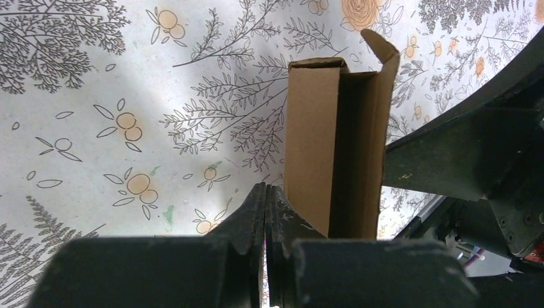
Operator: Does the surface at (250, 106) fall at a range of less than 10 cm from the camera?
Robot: no
